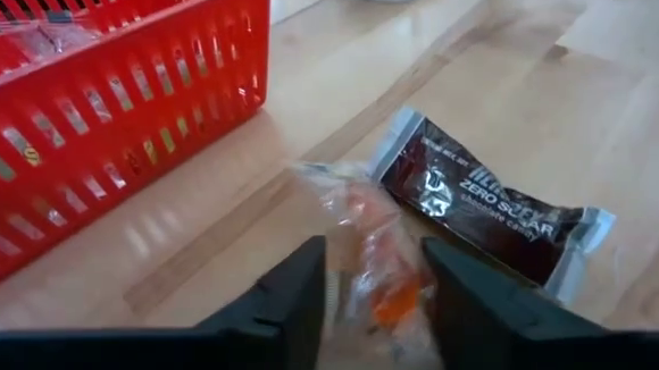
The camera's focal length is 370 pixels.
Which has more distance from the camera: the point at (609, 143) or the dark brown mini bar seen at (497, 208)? Farther: the point at (609, 143)
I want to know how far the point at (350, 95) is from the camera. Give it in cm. 17 cm, roughly.
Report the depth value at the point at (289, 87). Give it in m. The depth is 0.18 m.
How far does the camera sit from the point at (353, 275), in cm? The camera is 10 cm from the point at (353, 275).
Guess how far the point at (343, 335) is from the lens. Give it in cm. About 10 cm.
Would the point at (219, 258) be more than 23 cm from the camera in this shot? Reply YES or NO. NO.
